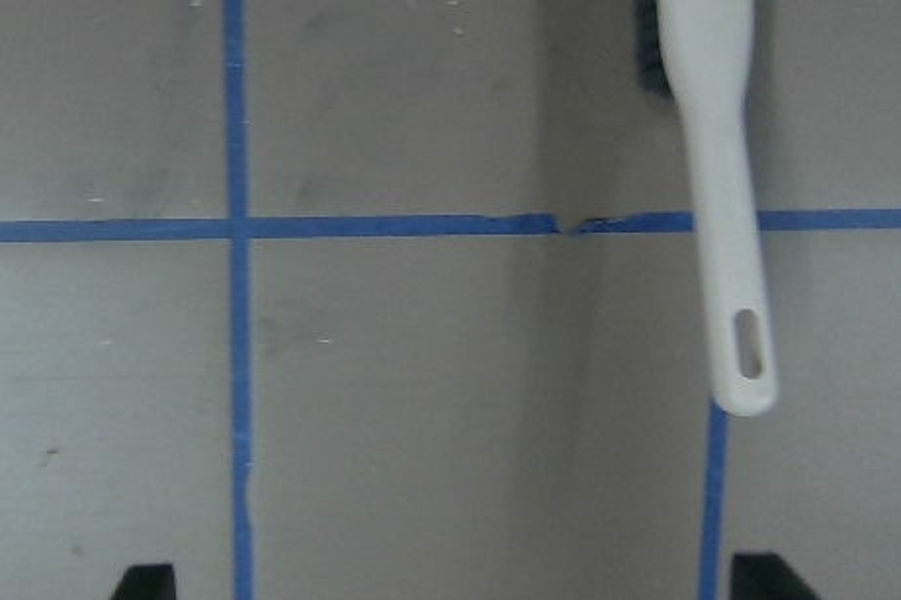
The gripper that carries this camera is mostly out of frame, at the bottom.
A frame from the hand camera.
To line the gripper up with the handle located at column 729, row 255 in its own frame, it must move 0.035 metres up.
